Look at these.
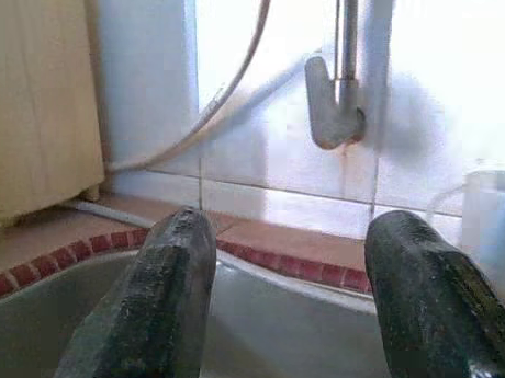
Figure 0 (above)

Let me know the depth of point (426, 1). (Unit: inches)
13.3 in
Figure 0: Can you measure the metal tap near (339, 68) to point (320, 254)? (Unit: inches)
6.1 in
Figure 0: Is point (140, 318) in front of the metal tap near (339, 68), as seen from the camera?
Yes
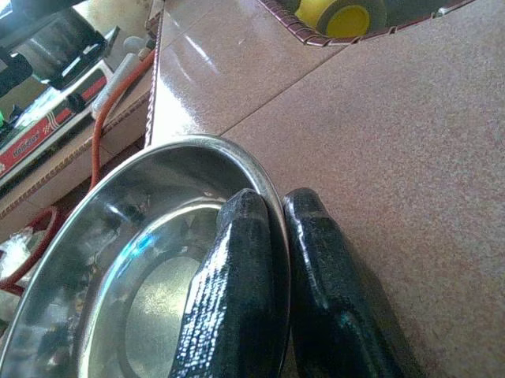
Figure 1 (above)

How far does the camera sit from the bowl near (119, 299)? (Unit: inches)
6.5 in
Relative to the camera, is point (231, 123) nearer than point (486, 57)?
No
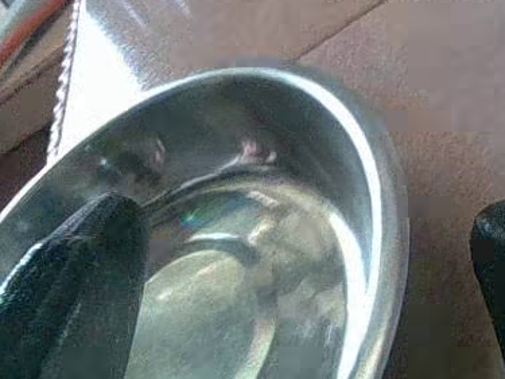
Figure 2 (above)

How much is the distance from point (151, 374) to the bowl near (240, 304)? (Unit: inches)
1.2 in
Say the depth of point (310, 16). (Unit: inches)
7.9 in
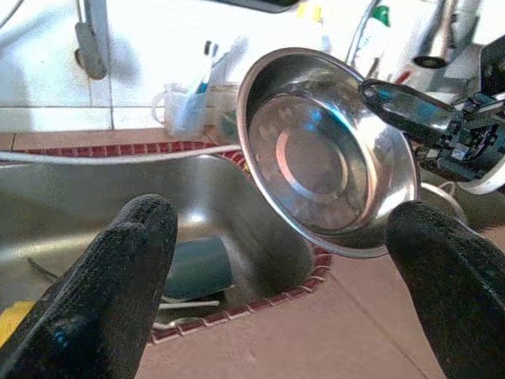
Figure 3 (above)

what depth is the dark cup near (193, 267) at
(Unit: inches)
17.4 in
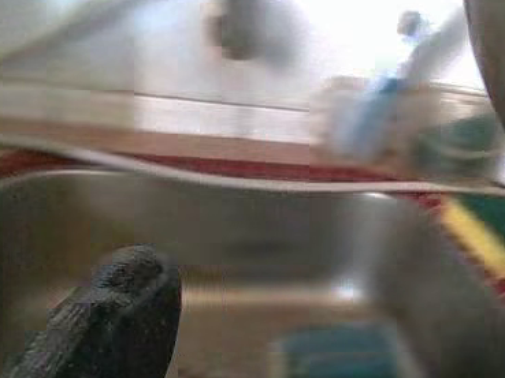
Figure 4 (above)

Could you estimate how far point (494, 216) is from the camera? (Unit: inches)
17.0 in
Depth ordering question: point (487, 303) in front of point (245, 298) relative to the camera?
Yes
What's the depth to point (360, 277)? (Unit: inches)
22.4 in
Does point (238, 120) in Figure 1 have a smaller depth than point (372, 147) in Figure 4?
Yes
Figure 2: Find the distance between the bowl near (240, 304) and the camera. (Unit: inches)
5.4 in
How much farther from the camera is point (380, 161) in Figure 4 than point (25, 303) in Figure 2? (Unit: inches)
19.5 in
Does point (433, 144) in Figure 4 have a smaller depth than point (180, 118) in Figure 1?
No
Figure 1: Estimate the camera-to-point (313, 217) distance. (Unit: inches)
3.1 in
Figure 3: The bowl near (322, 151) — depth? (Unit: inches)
9.5 in
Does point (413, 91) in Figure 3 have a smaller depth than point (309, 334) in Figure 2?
No
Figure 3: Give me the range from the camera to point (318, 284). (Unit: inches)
12.3 in
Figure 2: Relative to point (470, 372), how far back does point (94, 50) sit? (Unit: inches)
8.9 in
